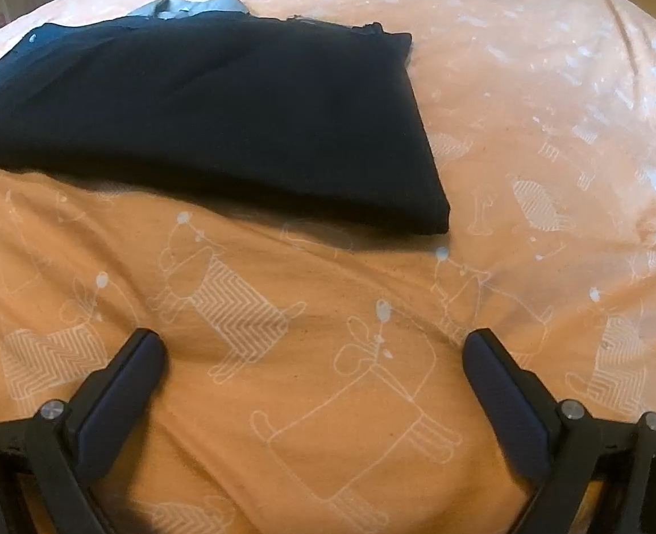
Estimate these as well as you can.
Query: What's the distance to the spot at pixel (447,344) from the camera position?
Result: 11.9 cm
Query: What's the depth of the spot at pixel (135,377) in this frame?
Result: 8.7 cm
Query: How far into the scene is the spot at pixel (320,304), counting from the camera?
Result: 12.1 cm
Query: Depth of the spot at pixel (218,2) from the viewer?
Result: 34.2 cm
